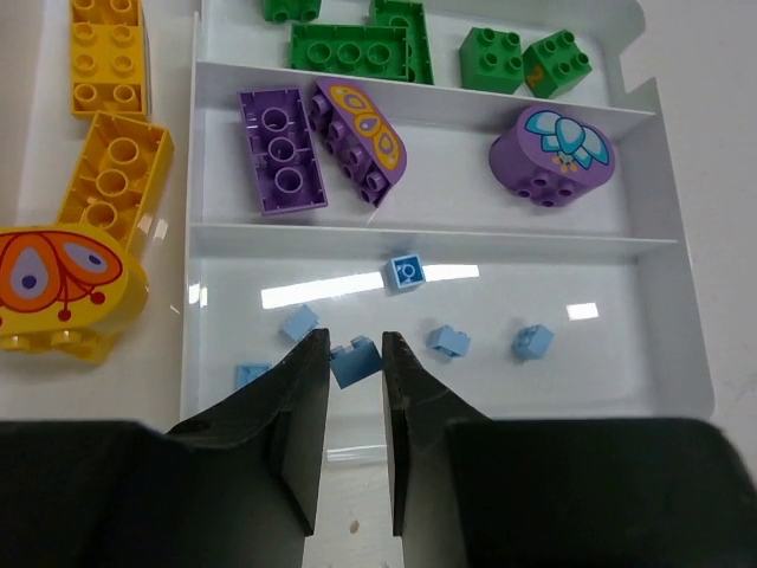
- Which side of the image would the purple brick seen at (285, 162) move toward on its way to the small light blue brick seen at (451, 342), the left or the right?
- right
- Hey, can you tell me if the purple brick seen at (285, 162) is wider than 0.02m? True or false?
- true
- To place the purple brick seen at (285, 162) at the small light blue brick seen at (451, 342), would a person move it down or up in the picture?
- down
